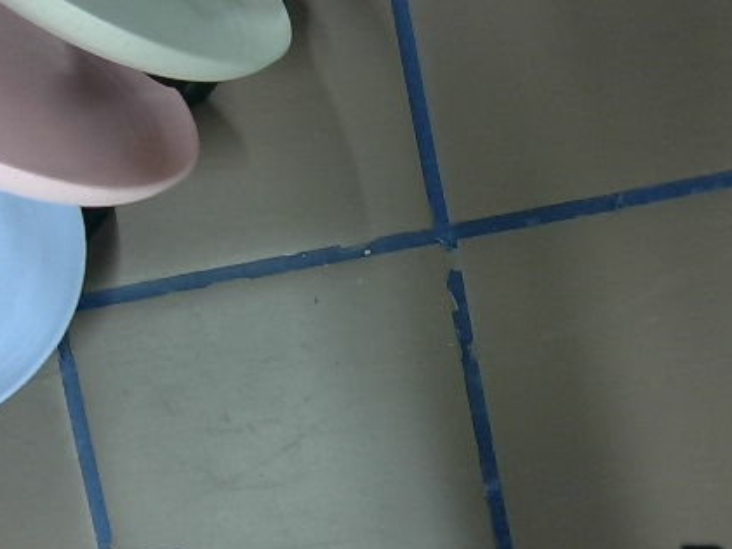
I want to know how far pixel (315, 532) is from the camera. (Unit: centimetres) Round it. 50 centimetres
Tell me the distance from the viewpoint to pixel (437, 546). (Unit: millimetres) 498 millimetres
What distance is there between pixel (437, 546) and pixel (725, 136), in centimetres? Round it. 30 centimetres
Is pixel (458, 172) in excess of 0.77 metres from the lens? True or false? False
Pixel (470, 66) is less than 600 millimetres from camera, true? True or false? True
